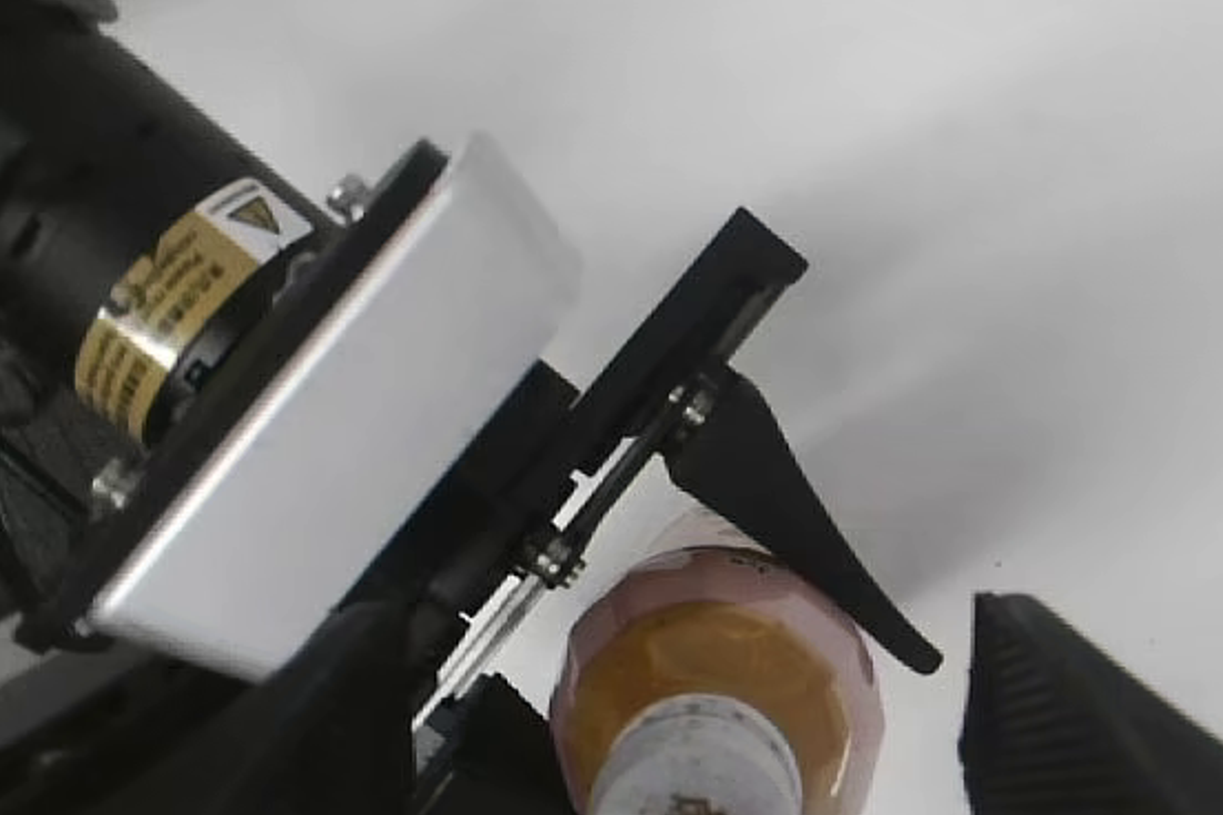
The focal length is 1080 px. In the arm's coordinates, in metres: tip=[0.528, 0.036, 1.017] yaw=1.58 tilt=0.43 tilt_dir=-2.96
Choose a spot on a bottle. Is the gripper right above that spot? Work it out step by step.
Bottle: pixel (716, 707)
Spot straight below the gripper: (720, 589)
Gap right in the picture: about 0.001 m
Gap up in the picture: about -0.014 m
Picture right, in the arm's axes = (cos(yaw), sin(yaw)) = (cos(1.58), sin(1.58)) = (-0.009, 1.000)
Picture up, in the arm's axes = (-sin(yaw), cos(yaw)) = (-1.000, -0.009)
Move = gap right * picture right + gap up * picture up = 0.001 * (-0.009, 1.000) + (-0.014) * (-1.000, -0.009) = (0.014, 0.001) m
Target = tip + move = (0.528, 0.036) + (0.014, 0.001) = (0.542, 0.037) m
Length of the move = sqrt(0.014^2 + 0.001^2) = 0.014 m
Lined up (within 0.02 m)? 0.014 < 0.02, so yes
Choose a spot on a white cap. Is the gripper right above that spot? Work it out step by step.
White cap: pixel (696, 796)
Spot straight below the gripper: (720, 589)
Gap right in the picture: about -0.001 m
Gap up in the picture: about -0.022 m
Picture right, in the arm's axes = (cos(yaw), sin(yaw)) = (cos(1.58), sin(1.58)) = (-0.009, 1.000)
Picture up, in the arm's axes = (-sin(yaw), cos(yaw)) = (-1.000, -0.009)
Move = gap right * picture right + gap up * picture up = -0.001 * (-0.009, 1.000) + (-0.022) * (-1.000, -0.009) = (0.022, -0.001) m
Target = tip + move = (0.528, 0.036) + (0.022, -0.001) = (0.550, 0.035) m
Length of the move = sqrt(0.022^2 + (-0.001)^2) = 0.022 m
Lined up (within 0.02 m)? 0.022 >= 0.02, so no
